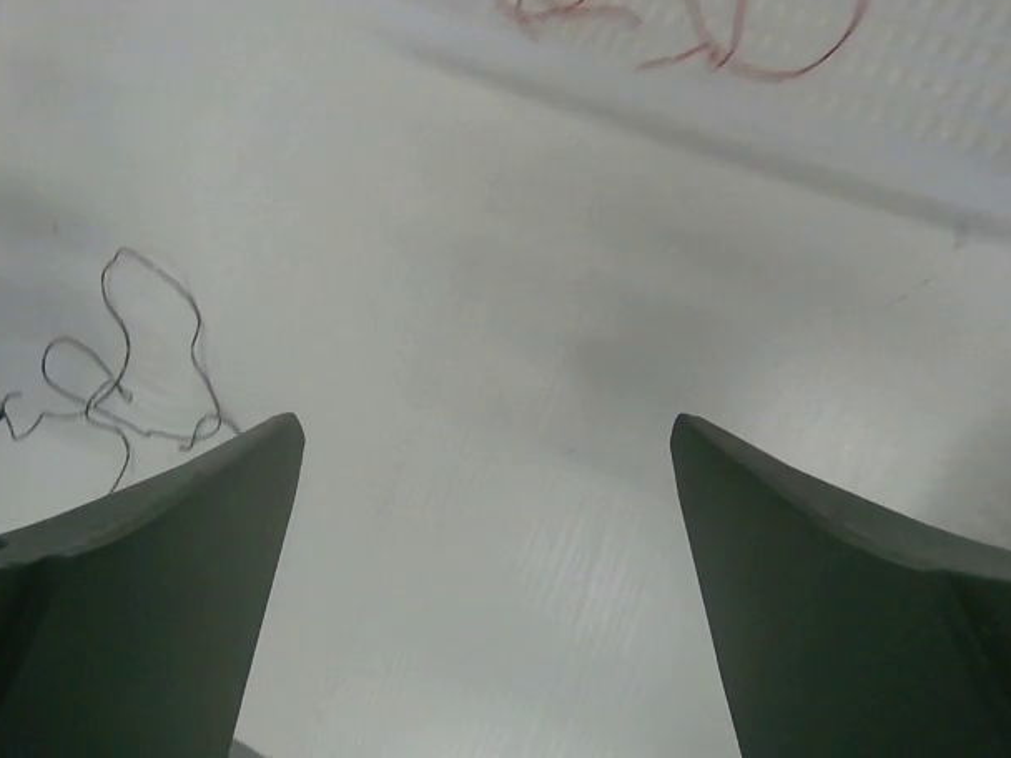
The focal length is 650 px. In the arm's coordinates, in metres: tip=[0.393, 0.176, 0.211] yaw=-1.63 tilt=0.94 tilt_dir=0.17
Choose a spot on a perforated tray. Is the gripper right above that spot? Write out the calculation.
Perforated tray: at (905, 117)
Spot straight below the gripper: (596, 404)
Error right in the image ≈ 0.138 m
Error up in the image ≈ 0.126 m
Image right, in the arm's axes = (cos(yaw), sin(yaw)) = (cos(-1.63), sin(-1.63)) = (-0.059, -0.998)
Image up, in the arm's axes = (-sin(yaw), cos(yaw)) = (0.998, -0.059)
Move = error right * image right + error up * image up = 0.138 * (-0.059, -0.998) + 0.126 * (0.998, -0.059) = (0.118, -0.145) m
Target = tip + move = (0.393, 0.176) + (0.118, -0.145) = (0.511, 0.031) m
Length of the move = sqrt(0.118^2 + (-0.145)^2) = 0.187 m
Lined up (within 0.02 m)? 0.187 >= 0.02, so no
